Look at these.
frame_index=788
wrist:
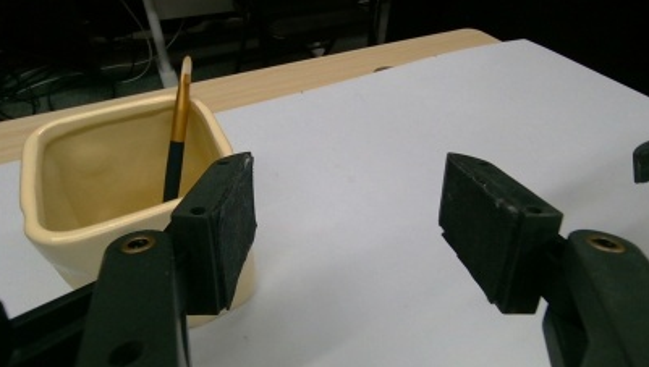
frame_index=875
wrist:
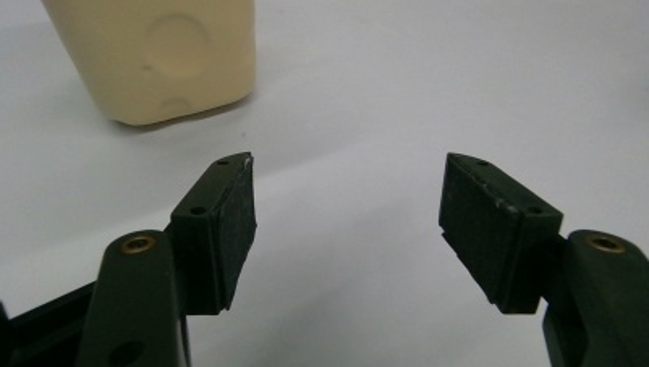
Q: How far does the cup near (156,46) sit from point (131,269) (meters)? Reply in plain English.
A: About 0.116 metres apart.
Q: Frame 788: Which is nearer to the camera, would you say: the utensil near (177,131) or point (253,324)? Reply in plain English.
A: Going with the utensil near (177,131).
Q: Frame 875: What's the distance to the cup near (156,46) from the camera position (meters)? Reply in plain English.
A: The camera is 0.146 metres from the cup near (156,46).
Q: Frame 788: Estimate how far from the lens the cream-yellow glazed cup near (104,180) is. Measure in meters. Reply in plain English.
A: I'd estimate 0.194 metres.
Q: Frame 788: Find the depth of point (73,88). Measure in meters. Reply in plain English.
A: 1.451 metres, roughly.
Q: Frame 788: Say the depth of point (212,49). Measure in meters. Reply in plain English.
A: About 1.743 metres.
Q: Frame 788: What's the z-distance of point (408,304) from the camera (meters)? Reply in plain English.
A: Somewhere near 0.225 metres.
